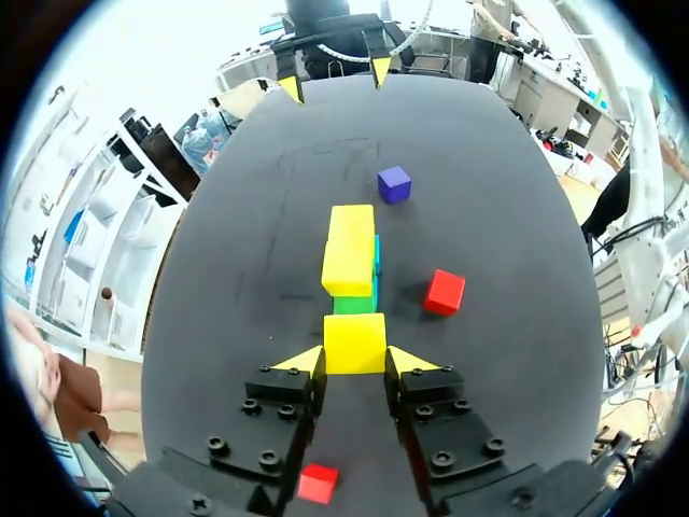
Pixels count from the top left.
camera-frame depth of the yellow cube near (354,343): 10.3 centimeters
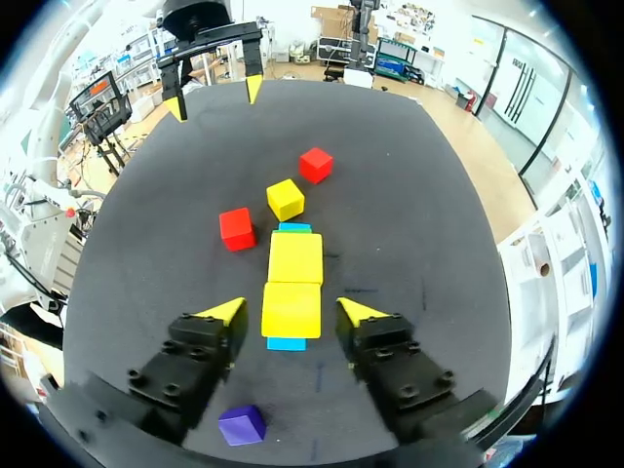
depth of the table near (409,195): 25.2 centimeters
